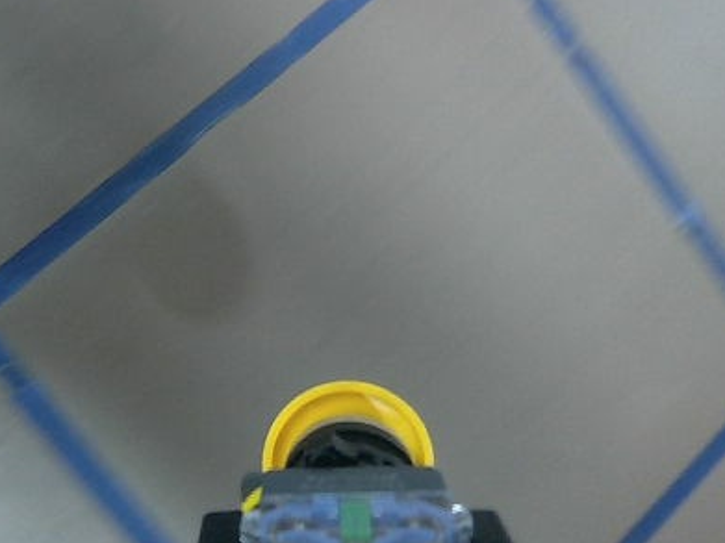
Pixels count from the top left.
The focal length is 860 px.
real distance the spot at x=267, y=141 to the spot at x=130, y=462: 13.7 centimeters
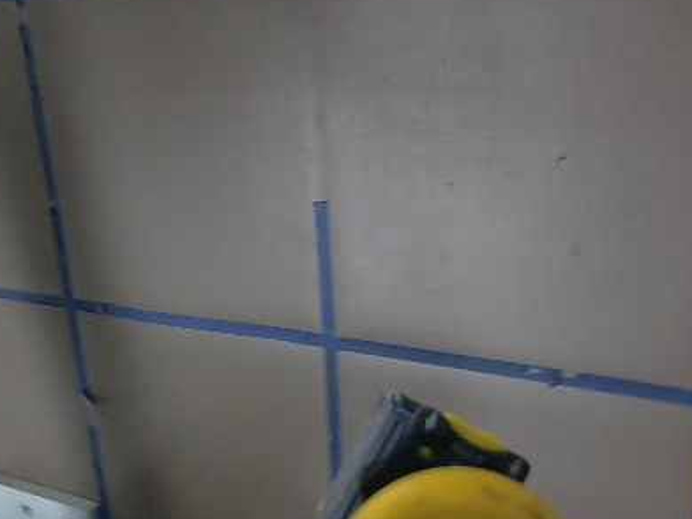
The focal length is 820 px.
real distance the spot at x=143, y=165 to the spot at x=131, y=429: 23.0 centimeters
